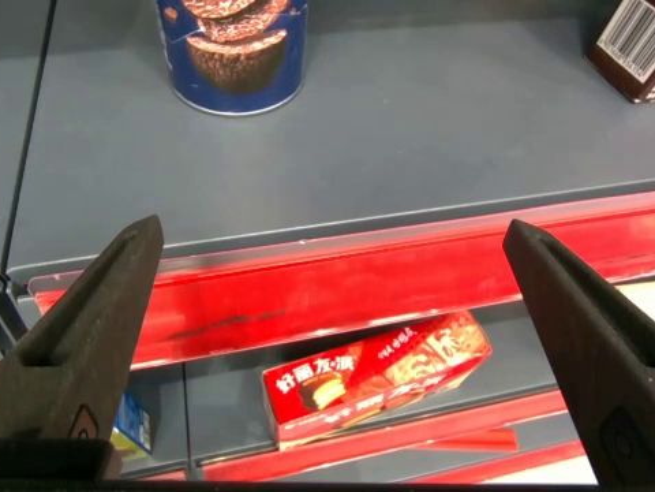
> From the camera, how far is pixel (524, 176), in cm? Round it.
Roughly 20 centimetres.
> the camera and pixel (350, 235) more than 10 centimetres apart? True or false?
True
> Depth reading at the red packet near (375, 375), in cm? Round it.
About 44 centimetres.
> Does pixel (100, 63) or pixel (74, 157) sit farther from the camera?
Pixel (100, 63) sits farther back.
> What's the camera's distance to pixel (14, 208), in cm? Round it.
Depth: 17 centimetres.
